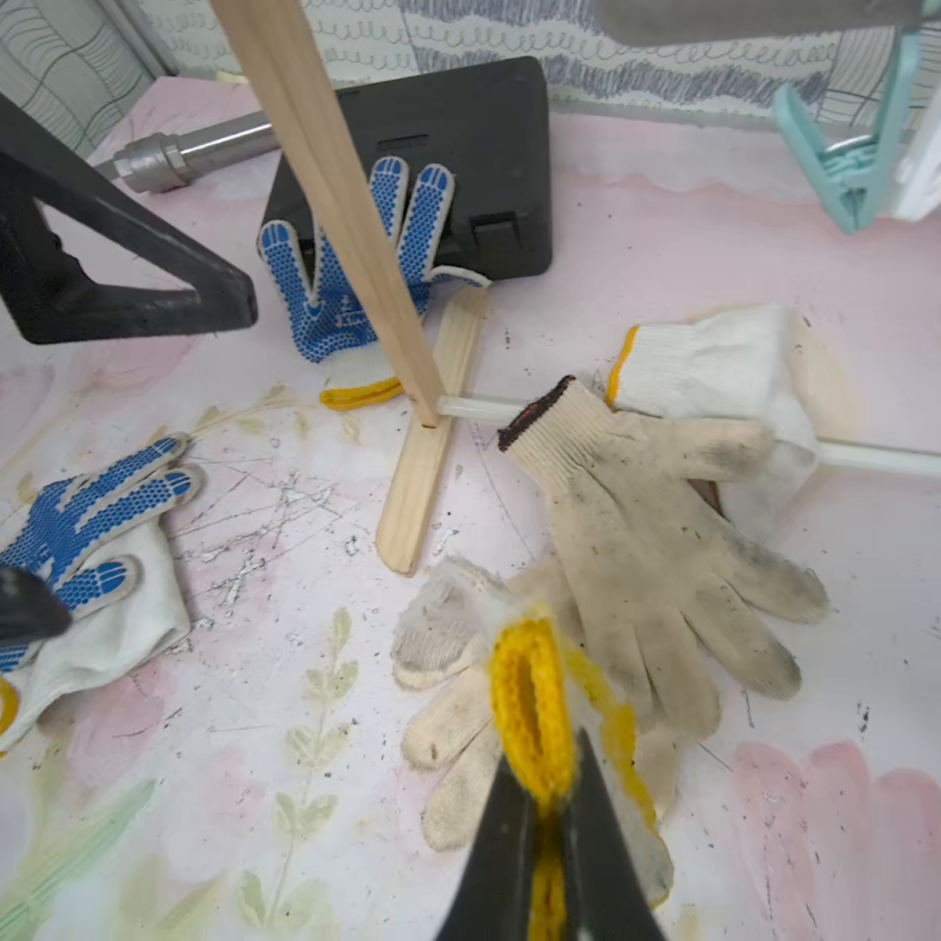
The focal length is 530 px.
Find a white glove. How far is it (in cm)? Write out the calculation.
Pixel: (710, 367)
Endpoints: (663, 324), (814, 471)
Size in the image = sqrt((814 - 663)**2 + (471 - 324)**2) = 211 px
Real size ~ 13.5 cm
Distance from the camera = focal length * real size / size in the image = 530 * 13.5 / 211 = 33.9 cm
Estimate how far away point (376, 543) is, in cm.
35.1
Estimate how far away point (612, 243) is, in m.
0.442
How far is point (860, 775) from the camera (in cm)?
27.0
